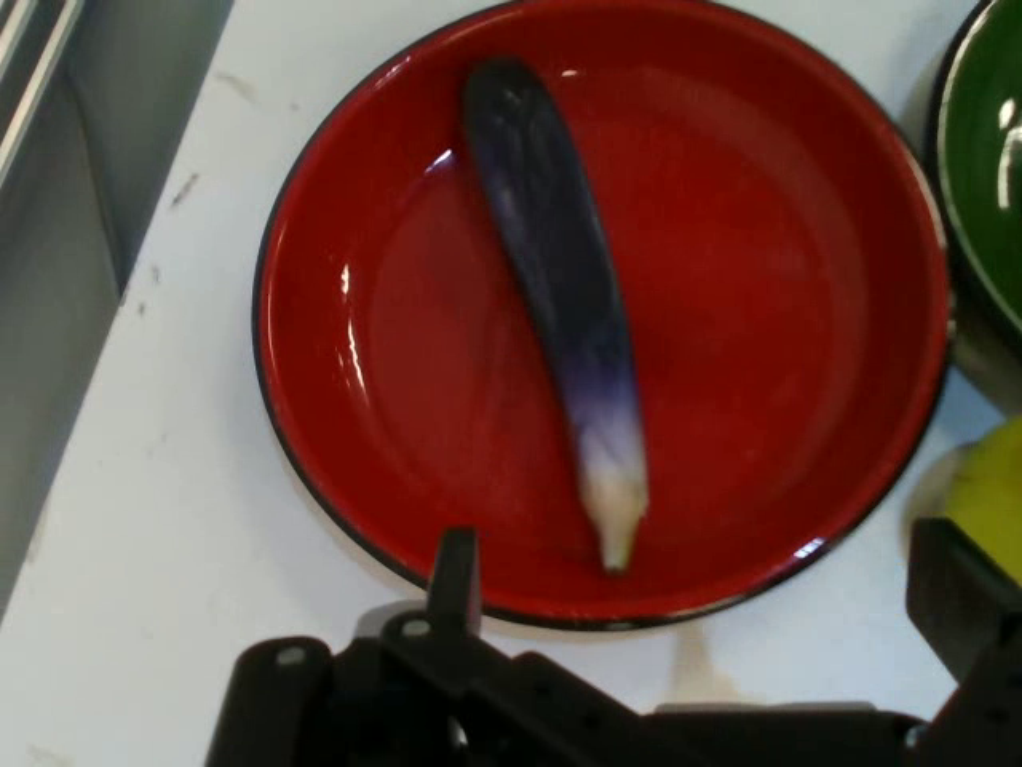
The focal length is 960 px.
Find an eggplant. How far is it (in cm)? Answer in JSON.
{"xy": [559, 288], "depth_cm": 33.9}
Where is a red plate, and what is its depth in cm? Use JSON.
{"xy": [767, 240], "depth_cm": 37.2}
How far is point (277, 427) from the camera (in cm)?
34.4
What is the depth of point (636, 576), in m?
0.322
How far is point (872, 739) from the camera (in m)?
0.103
